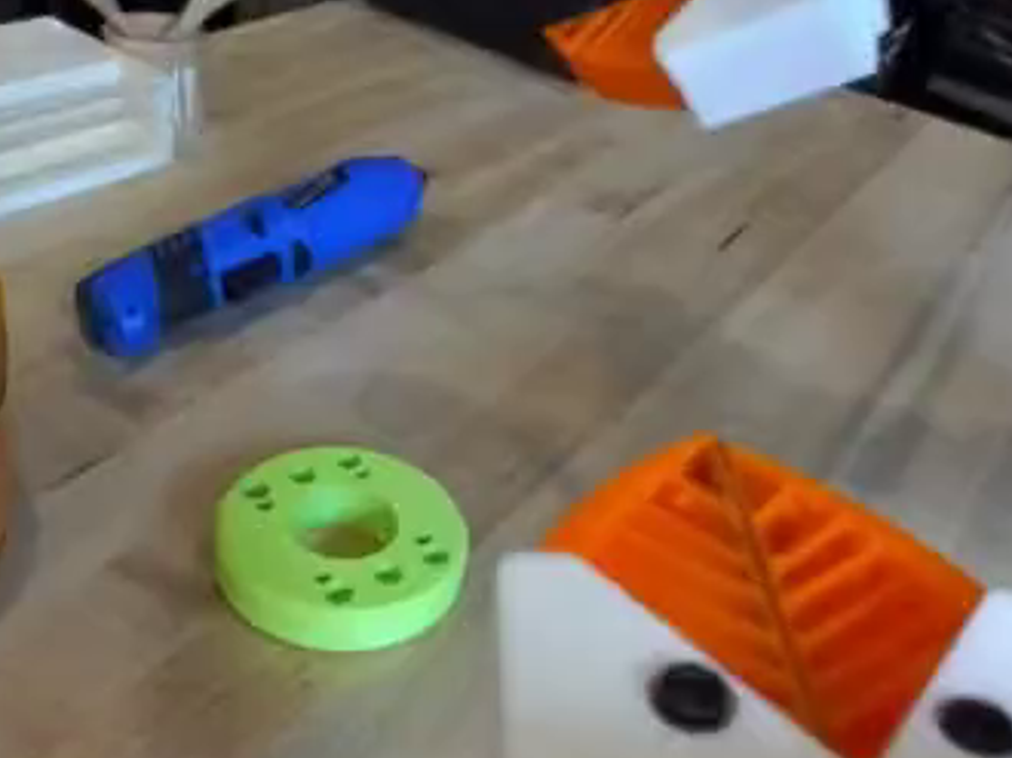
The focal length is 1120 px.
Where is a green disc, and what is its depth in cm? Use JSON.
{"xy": [341, 529], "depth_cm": 40.7}
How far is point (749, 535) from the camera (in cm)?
14.6
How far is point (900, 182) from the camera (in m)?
0.771
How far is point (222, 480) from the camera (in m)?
0.431
